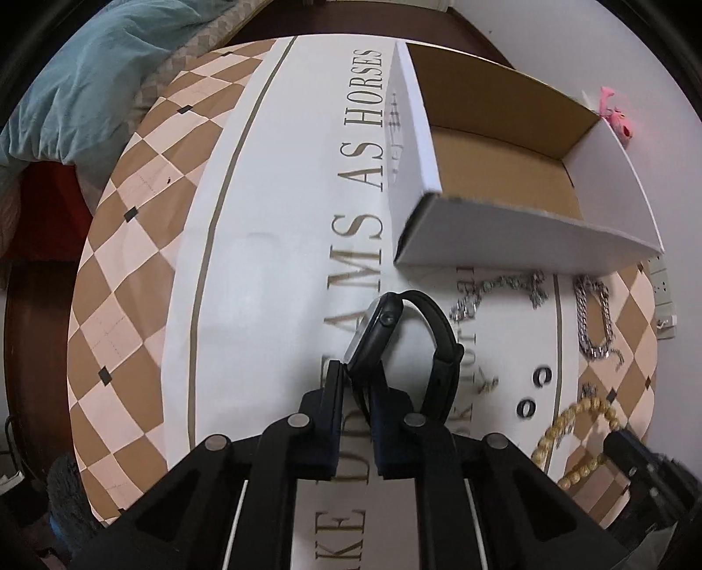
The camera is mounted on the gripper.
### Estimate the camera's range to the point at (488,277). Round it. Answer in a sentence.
The point at (488,277) is at a depth of 15 centimeters.

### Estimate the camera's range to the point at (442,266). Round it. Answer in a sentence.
The point at (442,266) is at a depth of 15 centimeters.

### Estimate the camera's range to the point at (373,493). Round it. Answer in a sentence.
The point at (373,493) is at a depth of 12 centimeters.

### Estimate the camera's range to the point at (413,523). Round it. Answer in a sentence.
The point at (413,523) is at a depth of 11 centimeters.

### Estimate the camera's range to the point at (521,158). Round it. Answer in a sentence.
The point at (521,158) is at a depth of 17 centimeters.

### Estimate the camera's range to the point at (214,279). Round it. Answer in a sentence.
The point at (214,279) is at a depth of 14 centimeters.

